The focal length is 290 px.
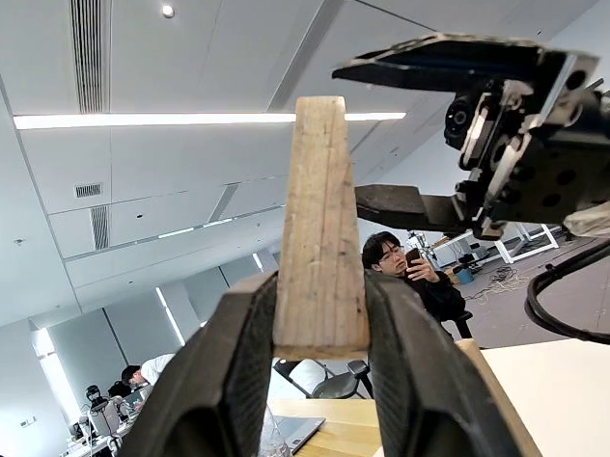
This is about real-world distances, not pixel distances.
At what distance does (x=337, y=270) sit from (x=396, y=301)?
0.024 meters

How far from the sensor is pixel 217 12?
1.643 m

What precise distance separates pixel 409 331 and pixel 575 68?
0.144 meters

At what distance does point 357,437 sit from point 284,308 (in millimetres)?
633

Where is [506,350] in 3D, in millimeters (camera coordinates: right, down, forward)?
(408, 247, 566)

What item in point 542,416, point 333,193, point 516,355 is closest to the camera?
point 333,193

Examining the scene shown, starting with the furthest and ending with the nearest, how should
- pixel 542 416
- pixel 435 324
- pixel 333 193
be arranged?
1. pixel 542 416
2. pixel 333 193
3. pixel 435 324

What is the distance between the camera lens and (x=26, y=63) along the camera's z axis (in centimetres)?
143.6

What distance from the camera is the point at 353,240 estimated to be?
3.83 inches

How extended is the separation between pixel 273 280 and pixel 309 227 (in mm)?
23

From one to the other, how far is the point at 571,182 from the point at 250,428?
186mm

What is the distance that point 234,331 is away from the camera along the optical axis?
6.4cm

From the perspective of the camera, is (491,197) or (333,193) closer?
(333,193)

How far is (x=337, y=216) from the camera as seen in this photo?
10.3 cm

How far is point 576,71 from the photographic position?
126 millimetres

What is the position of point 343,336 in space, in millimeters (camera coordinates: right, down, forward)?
(11, 30, 80)

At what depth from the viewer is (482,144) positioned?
170 millimetres

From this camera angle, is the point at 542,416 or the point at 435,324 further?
the point at 542,416

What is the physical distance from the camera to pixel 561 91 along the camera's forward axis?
0.132 meters

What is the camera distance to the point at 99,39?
150.4 centimetres

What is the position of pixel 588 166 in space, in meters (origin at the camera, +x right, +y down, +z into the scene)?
(0.142, -0.031, 0.144)

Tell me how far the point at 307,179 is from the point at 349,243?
3.2cm
